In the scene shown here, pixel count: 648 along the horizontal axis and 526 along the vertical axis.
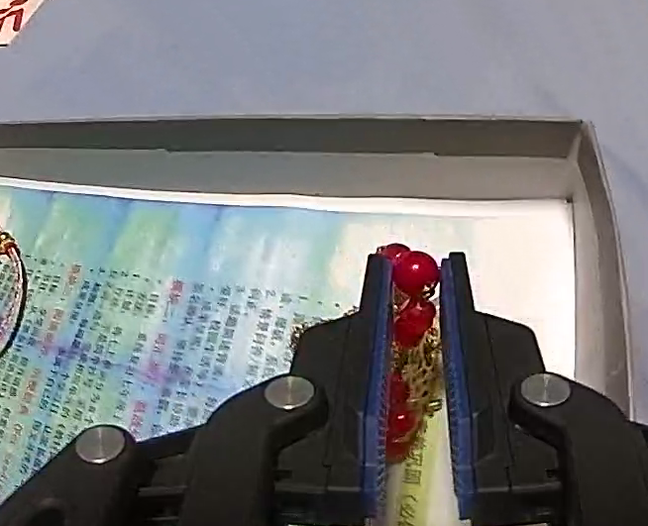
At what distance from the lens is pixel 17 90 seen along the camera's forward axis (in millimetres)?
281

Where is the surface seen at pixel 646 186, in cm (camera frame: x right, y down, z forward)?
(9.9, -2.0, 16.9)

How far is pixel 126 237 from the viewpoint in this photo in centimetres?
21.1

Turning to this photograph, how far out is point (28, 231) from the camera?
0.745 ft

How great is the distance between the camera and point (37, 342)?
200 millimetres

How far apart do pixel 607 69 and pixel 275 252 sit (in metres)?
0.13

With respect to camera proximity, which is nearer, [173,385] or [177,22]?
[173,385]

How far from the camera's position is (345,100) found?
219 millimetres

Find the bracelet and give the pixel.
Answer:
[15, 291]

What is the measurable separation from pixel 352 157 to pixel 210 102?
3.45 inches

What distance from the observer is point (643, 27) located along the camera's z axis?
200 millimetres

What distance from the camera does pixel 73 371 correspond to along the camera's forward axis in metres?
0.19

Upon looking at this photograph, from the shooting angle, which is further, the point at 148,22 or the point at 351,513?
the point at 148,22

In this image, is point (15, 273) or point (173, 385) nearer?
point (173, 385)

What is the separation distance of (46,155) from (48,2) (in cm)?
16.3

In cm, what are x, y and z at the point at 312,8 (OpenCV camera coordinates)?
(-0.7, -11.0, 25.0)

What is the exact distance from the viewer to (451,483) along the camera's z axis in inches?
5.68

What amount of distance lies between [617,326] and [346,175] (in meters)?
0.09
